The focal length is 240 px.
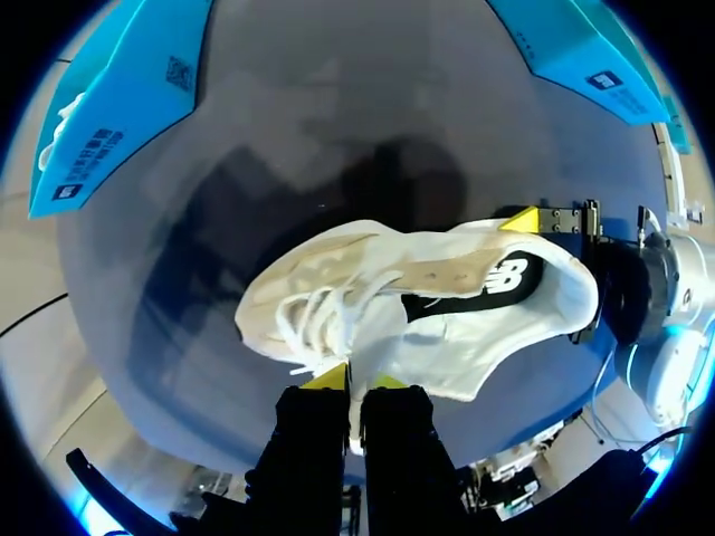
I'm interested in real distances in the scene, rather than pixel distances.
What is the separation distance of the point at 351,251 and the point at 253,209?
111 mm

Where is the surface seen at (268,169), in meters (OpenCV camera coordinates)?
(-0.080, -0.097, 0.193)

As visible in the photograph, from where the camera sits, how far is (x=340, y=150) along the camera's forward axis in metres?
0.19

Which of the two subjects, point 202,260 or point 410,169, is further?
point 202,260

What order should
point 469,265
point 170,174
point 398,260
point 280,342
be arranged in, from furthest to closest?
point 170,174 > point 280,342 > point 398,260 > point 469,265

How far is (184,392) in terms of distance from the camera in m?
0.27

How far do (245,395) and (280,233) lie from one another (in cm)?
22.2

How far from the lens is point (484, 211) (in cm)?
20.0

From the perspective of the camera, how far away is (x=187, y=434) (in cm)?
30.9

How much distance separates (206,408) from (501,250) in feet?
1.40

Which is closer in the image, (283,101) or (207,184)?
(283,101)

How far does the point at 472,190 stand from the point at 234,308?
270 millimetres

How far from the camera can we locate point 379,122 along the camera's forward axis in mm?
181

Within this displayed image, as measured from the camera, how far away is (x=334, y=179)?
0.642 ft

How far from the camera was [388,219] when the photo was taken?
0.20 m

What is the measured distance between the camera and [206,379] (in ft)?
0.85

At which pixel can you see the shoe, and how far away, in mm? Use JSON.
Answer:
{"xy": [447, 324], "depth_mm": 180}

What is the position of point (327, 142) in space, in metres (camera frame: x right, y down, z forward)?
(-0.025, -0.117, 0.187)
